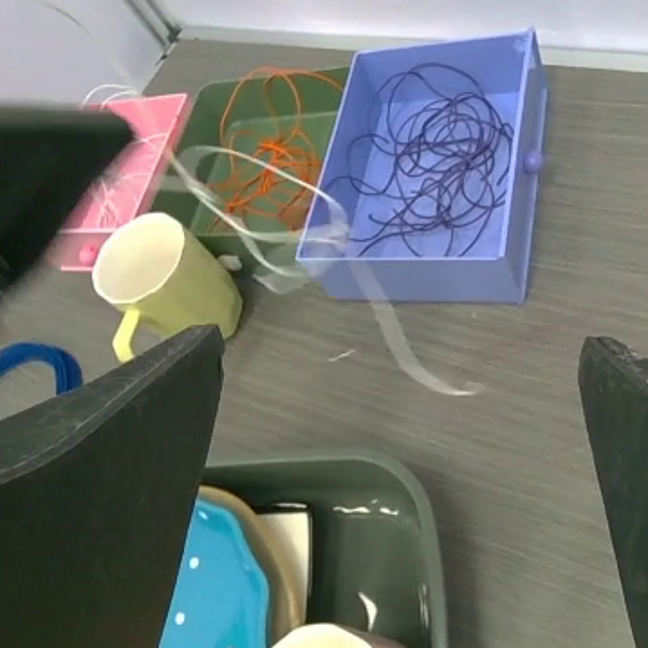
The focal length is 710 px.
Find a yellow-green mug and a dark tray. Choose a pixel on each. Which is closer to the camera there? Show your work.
Yellow-green mug: pixel (152, 271), depth ≈ 55.8 cm
Dark tray: pixel (374, 527), depth ≈ 49.1 cm
Depths: 49.1 < 55.8
Answer: dark tray
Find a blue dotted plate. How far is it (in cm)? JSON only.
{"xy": [213, 641], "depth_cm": 42.5}
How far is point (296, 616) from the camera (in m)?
0.428
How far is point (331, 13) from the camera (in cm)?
79.4
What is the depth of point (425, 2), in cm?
71.9
